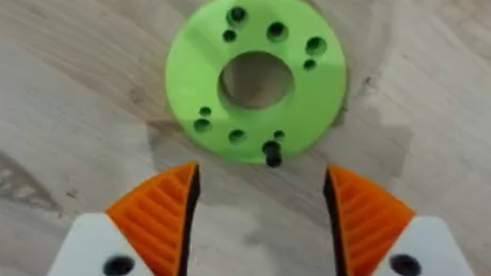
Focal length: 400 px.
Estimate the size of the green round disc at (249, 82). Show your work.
True size ≈ 8.4 cm
Edges: (194, 138), (318, 14)
Size in pixels = √((318 − 194)² + (138 − 14)²) = 175 px
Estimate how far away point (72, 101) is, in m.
0.212
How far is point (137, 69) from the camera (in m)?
0.204
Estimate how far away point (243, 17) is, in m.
0.177
